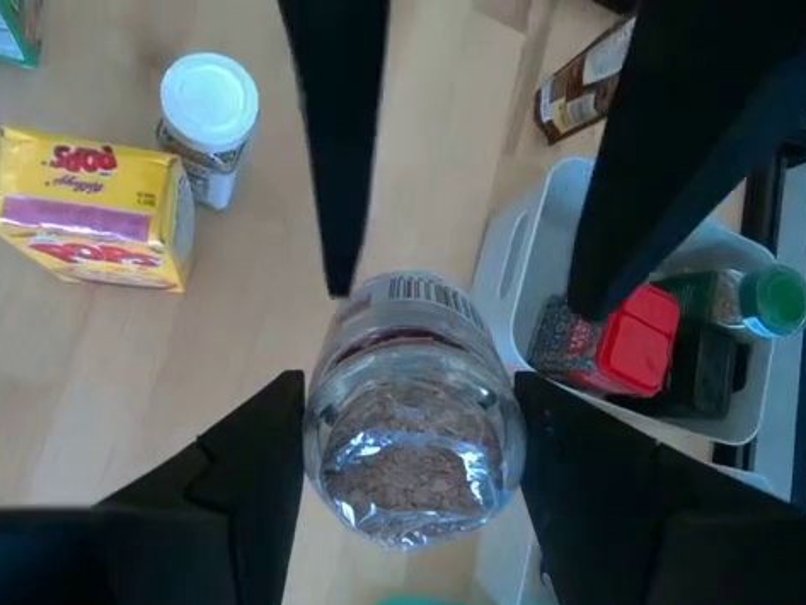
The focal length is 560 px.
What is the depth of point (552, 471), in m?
0.084
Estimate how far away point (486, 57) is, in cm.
42.9
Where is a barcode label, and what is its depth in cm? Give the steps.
Position in the image: (418, 290)
Endpoints: (388, 281), (477, 312)
Apparent span = √((477 - 388)² + (312 - 281)²) = 94 px
Real span ≈ 2.1 cm
Distance = focal length · real span / apparent span = 560 · 2.1 / 94 = 12.5 cm
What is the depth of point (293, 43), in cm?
7.9
